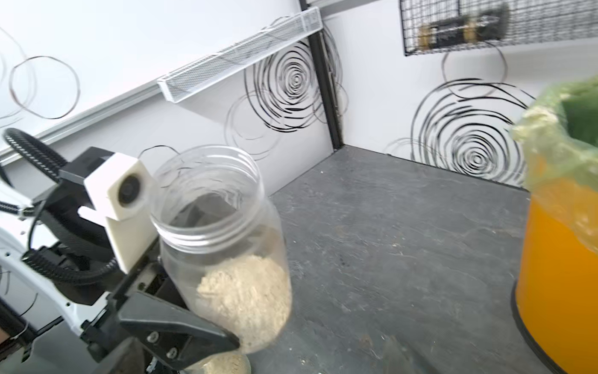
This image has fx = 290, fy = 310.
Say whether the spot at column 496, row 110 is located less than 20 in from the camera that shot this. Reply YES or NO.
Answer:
NO
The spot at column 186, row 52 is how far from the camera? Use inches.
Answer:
27.0 in
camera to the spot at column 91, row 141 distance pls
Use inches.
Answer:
24.4 in
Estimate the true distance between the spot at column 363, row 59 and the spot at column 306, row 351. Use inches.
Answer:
27.8 in
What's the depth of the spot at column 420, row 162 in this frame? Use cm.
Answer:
83.7 cm
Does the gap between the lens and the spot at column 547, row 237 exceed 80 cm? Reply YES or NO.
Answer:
NO
